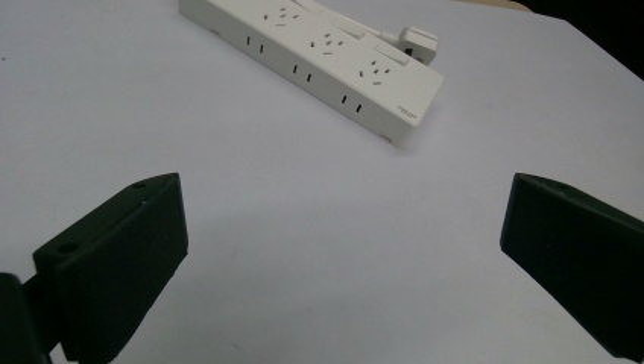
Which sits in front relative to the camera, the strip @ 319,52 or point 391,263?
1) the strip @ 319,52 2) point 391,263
2) point 391,263
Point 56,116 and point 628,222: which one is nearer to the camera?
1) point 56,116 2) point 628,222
2) point 628,222
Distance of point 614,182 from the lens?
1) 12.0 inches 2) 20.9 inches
1) 12.0 inches
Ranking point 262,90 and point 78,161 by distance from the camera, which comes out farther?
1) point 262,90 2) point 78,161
1) point 262,90
